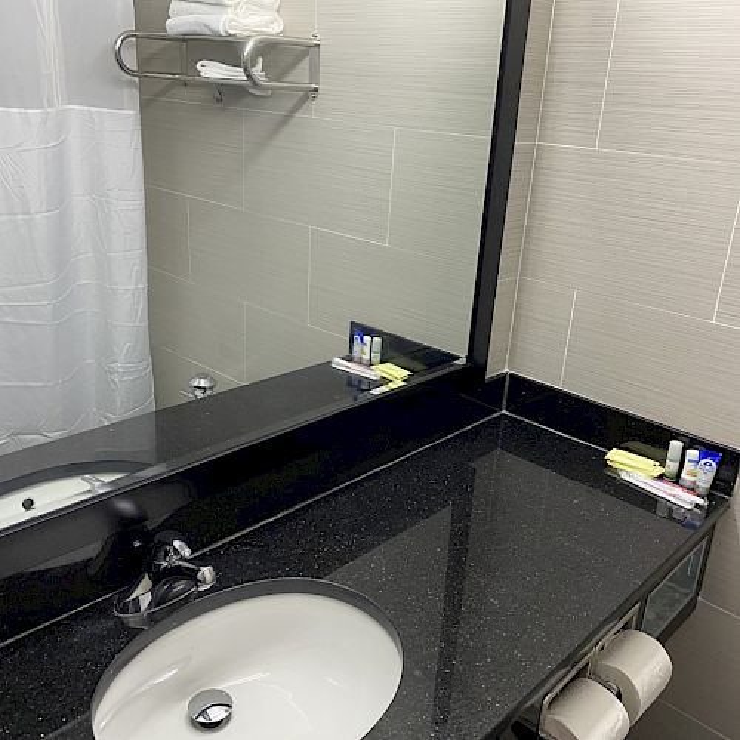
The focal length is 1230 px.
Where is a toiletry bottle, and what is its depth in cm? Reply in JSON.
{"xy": [706, 471], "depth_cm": 184.3}
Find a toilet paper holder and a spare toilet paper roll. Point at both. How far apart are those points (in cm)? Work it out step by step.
Toilet paper holder: pixel (589, 665), depth ≈ 167.1 cm
Spare toilet paper roll: pixel (635, 669), depth ≈ 166.4 cm
Difference across the image ≈ 6.1 cm
Depth difference = 167.1 - 166.4 = 0.7 cm
Straight-line distance = sqrt(difference across the image^2 + depth difference^2) = sqrt(6.1^2 + 0.7^2) = 6.1 cm
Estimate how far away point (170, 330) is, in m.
1.802
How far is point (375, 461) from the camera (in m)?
1.900
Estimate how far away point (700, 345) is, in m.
1.836
